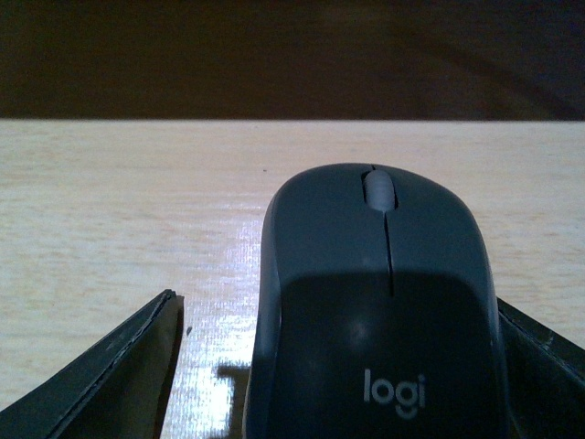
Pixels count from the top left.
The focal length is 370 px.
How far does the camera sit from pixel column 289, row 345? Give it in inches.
~3.0 inches.

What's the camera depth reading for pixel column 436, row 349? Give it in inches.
~2.9 inches.

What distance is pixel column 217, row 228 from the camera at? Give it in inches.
~4.7 inches.

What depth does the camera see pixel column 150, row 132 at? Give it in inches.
~5.3 inches.

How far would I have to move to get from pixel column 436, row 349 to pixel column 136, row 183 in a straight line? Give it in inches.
~4.1 inches.

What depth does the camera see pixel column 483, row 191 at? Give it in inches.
~5.0 inches.

